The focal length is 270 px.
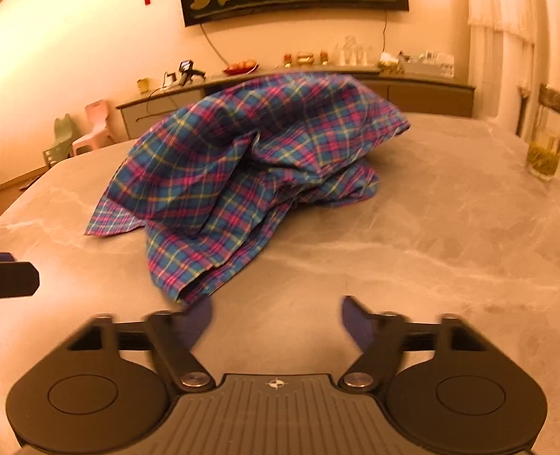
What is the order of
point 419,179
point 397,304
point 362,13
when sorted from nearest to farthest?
point 397,304 → point 419,179 → point 362,13

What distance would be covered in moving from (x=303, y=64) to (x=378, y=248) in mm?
1758

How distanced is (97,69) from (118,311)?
246.3cm

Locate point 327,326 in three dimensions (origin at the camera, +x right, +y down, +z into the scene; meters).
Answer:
(0.039, 0.081, 0.217)

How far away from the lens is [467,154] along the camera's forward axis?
442 millimetres

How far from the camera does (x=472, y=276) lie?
23.1 centimetres

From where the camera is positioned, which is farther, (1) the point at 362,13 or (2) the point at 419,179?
(1) the point at 362,13

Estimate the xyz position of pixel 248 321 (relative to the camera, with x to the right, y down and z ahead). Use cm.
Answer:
(-2.7, 8.0, 22.8)

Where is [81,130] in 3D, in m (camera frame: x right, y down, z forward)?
(-1.915, -0.955, 2.051)

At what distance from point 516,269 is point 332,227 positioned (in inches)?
9.02

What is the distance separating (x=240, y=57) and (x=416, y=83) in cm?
120.2

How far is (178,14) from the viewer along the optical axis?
1459 millimetres

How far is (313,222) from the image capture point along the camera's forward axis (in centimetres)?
32.2

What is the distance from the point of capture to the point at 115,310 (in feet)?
0.800

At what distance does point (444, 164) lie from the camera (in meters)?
0.414

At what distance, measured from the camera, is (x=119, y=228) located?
35.0 centimetres

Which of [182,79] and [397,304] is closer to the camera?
[397,304]

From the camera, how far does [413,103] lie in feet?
4.904

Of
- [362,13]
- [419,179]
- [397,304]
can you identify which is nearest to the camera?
[397,304]

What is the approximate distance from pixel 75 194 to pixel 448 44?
235.4 cm

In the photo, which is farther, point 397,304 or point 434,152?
point 434,152

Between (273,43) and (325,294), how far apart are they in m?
1.910

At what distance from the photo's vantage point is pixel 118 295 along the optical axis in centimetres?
26.1
